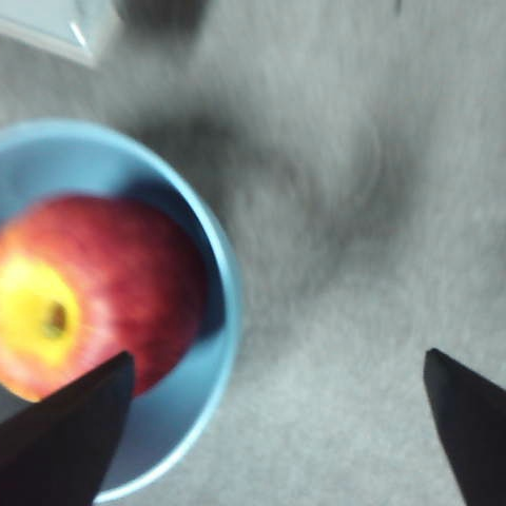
side shift to align with the apple (mm):
55 left
the blue bowl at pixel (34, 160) left-right relation to gripper:
left
jaw tips to the apple forward along the tool axis (mm):
19
forward end effector travel left to the blue bowl (mm):
62
in-hand camera vertical offset from the tool axis to the apple (mm):
16 up
